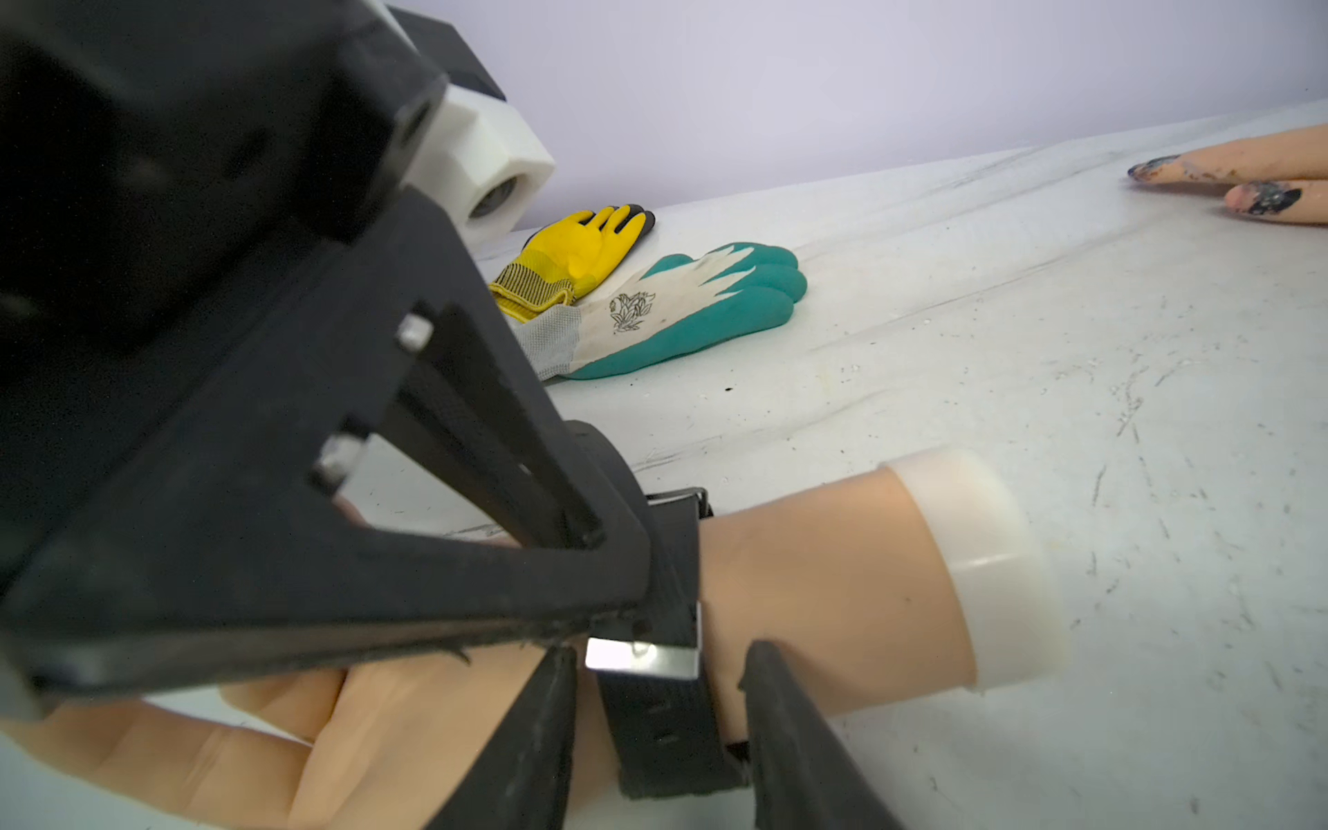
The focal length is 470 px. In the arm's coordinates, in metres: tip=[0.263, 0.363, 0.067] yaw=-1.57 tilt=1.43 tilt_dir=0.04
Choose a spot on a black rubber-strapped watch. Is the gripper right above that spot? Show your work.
Black rubber-strapped watch: pixel (675, 759)
Where the gripper would land: (658, 670)
Gap right in the picture ≈ 0.001 m
Gap up in the picture ≈ -0.011 m
Picture right, in the arm's axes = (cos(yaw), sin(yaw)) = (cos(-1.57), sin(-1.57)) = (0.001, -1.000)
Picture up, in the arm's axes = (-sin(yaw), cos(yaw)) = (1.000, 0.001)
Move = gap right * picture right + gap up * picture up = 0.001 * (0.001, -1.000) + (-0.011) * (1.000, 0.001) = (-0.011, -0.001) m
New position = tip + move = (0.263, 0.363) + (-0.011, -0.001) = (0.252, 0.362) m
Length of the move = sqrt((-0.011)^2 + (-0.001)^2) = 0.011 m
Lined up (within 0.02 m)? 0.011 < 0.02, so yes
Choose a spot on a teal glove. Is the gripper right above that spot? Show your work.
Teal glove: pixel (689, 303)
Where the gripper would land: (658, 670)
Gap right in the picture ≈ 0.012 m
Gap up in the picture ≈ 0.230 m
Picture right, in the arm's axes = (cos(yaw), sin(yaw)) = (cos(-1.57), sin(-1.57)) = (0.001, -1.000)
Picture up, in the arm's axes = (-sin(yaw), cos(yaw)) = (1.000, 0.001)
Move = gap right * picture right + gap up * picture up = 0.012 * (0.001, -1.000) + 0.230 * (1.000, 0.001) = (0.230, -0.012) m
New position = tip + move = (0.263, 0.363) + (0.230, -0.012) = (0.493, 0.351) m
Length of the move = sqrt(0.230^2 + (-0.012)^2) = 0.230 m
Lined up (within 0.02 m)? 0.230 >= 0.02, so no
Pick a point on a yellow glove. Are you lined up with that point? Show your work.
Yellow glove: pixel (569, 257)
Where the gripper would land: (658, 670)
Gap right in the picture ≈ -0.095 m
Gap up in the picture ≈ 0.386 m
Picture right, in the arm's axes = (cos(yaw), sin(yaw)) = (cos(-1.57), sin(-1.57)) = (0.001, -1.000)
Picture up, in the arm's axes = (-sin(yaw), cos(yaw)) = (1.000, 0.001)
Move = gap right * picture right + gap up * picture up = -0.095 * (0.001, -1.000) + 0.386 * (1.000, 0.001) = (0.386, 0.095) m
New position = tip + move = (0.263, 0.363) + (0.386, 0.095) = (0.649, 0.458) m
Length of the move = sqrt(0.386^2 + 0.095^2) = 0.398 m
Lined up (within 0.02 m)? 0.398 >= 0.02, so no
